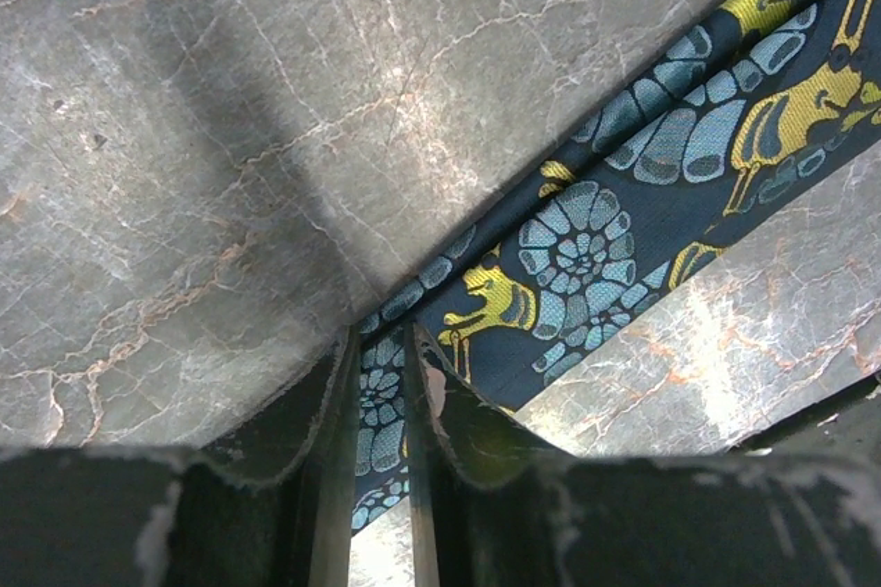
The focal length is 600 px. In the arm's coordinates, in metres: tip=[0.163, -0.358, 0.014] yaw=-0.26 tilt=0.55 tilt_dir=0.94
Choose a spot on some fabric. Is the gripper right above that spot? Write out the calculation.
Fabric: pixel (828, 47)
Spot straight below the gripper: (374, 329)
Error right in the picture ≈ 0.108 m
Error up in the picture ≈ 0.068 m
Picture right, in the arm's axes = (cos(yaw), sin(yaw)) = (cos(-0.26), sin(-0.26)) = (0.966, -0.257)
Picture up, in the arm's axes = (-sin(yaw), cos(yaw)) = (0.257, 0.966)
Move = error right * picture right + error up * picture up = 0.108 * (0.966, -0.257) + 0.068 * (0.257, 0.966) = (0.122, 0.038) m
Target = tip + move = (0.163, -0.358) + (0.122, 0.038) = (0.285, -0.320) m
Distance to move = sqrt(0.122^2 + 0.038^2) = 0.128 m
Lined up (within 0.02 m)? 0.128 >= 0.02, so no
